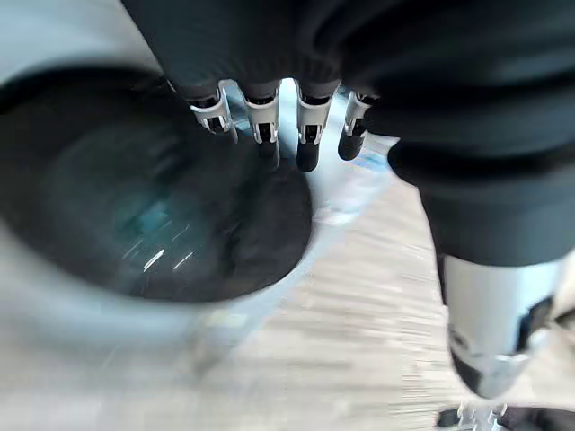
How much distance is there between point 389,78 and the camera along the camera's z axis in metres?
0.062

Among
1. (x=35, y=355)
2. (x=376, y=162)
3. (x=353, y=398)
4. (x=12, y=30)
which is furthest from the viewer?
(x=353, y=398)

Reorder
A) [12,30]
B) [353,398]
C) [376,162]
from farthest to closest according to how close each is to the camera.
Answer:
[353,398] > [376,162] > [12,30]

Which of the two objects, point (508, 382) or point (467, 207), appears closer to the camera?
point (467, 207)

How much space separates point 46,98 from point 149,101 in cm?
9.6

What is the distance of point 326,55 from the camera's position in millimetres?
66

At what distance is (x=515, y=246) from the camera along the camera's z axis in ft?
0.346

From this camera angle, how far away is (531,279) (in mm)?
120

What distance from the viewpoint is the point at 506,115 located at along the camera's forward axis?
2.22 inches

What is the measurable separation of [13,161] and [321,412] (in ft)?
2.644

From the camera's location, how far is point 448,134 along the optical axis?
0.064 meters

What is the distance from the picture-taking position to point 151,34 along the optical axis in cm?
6.9

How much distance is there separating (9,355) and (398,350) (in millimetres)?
1099

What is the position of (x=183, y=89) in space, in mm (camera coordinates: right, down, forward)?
(-37, -47, 95)

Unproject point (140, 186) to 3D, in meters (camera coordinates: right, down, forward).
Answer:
(-0.226, -0.064, 0.412)

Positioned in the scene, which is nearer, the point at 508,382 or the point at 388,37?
the point at 388,37

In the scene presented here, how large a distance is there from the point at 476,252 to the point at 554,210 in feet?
0.155

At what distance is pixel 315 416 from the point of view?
0.735 metres

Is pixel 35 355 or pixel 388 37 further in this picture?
pixel 35 355

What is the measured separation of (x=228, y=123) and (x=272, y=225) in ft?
1.091

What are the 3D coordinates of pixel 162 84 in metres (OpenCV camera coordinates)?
(-0.144, -0.158, 0.307)

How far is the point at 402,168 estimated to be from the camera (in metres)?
0.092

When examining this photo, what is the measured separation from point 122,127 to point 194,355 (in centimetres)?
53.3
